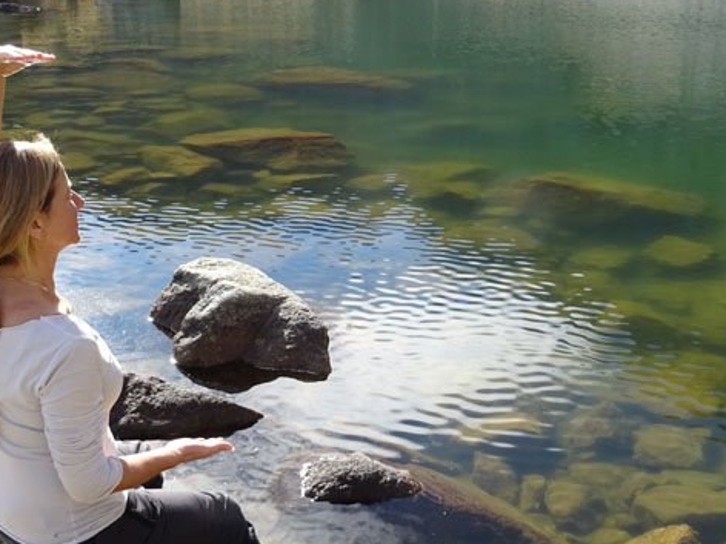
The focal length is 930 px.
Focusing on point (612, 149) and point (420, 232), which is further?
point (612, 149)

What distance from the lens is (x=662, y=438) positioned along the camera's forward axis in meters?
6.66

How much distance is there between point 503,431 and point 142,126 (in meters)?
11.5

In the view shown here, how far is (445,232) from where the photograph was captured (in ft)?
36.8

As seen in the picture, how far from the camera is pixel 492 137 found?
634 inches

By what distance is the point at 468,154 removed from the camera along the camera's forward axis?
1489 centimetres

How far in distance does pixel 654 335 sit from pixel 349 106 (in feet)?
36.6

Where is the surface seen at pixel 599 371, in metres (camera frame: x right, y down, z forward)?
(1.97, 0.83, 7.69)

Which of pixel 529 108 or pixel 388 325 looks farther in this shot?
pixel 529 108

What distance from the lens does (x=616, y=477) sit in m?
6.22

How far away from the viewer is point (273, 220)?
11.6 m

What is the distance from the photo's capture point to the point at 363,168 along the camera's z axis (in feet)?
46.1

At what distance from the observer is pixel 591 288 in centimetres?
947

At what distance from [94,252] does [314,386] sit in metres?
4.03

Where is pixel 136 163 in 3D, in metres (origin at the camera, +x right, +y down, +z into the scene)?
(-3.35, -1.60, 14.12)

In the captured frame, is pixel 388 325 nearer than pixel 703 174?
Yes

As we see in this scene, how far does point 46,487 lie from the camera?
3535mm

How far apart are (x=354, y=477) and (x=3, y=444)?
2.75 m

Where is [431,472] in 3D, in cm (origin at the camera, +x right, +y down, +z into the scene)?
(46, 134, 621)

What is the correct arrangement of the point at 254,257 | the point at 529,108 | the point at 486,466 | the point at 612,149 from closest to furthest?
1. the point at 486,466
2. the point at 254,257
3. the point at 612,149
4. the point at 529,108

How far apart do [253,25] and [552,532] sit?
27.8 meters

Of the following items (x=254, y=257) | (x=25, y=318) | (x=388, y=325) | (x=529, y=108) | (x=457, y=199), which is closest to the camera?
(x=25, y=318)

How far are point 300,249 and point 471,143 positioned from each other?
5.96 m
